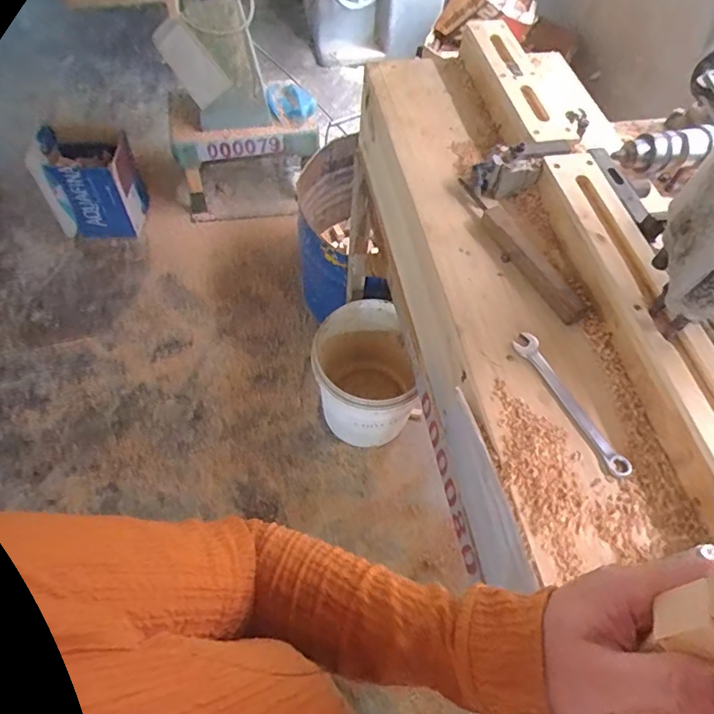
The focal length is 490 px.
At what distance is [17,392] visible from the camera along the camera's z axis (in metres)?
1.347

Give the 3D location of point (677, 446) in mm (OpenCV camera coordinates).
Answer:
(308, 86, 475)

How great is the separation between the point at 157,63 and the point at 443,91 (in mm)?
1348

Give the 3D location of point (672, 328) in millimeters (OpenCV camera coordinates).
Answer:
(336, -30, 526)

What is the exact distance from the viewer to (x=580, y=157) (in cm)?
64.5

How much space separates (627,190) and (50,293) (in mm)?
1478

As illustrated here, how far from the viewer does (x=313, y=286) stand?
154.2cm

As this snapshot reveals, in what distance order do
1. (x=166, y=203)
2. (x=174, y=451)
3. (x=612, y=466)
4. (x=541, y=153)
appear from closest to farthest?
(x=612, y=466) → (x=541, y=153) → (x=174, y=451) → (x=166, y=203)

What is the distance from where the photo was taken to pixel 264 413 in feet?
4.999

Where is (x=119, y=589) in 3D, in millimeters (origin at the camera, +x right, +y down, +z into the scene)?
(-115, 113, 239)

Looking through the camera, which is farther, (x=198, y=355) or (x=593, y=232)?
(x=198, y=355)

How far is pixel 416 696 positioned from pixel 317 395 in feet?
2.586

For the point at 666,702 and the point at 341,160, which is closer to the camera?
the point at 666,702

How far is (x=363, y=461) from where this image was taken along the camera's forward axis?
57.58 inches

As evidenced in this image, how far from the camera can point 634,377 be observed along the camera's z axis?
0.531m

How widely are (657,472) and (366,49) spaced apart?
2.616m

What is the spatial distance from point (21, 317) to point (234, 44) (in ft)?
3.258

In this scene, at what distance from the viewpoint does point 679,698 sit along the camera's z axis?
192 millimetres

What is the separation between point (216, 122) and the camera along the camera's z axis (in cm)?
176.4

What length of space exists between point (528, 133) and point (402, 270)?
251 millimetres

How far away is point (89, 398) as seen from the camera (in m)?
1.404

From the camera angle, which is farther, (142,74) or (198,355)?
(142,74)

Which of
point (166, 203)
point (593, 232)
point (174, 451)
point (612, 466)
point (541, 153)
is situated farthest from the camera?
point (166, 203)
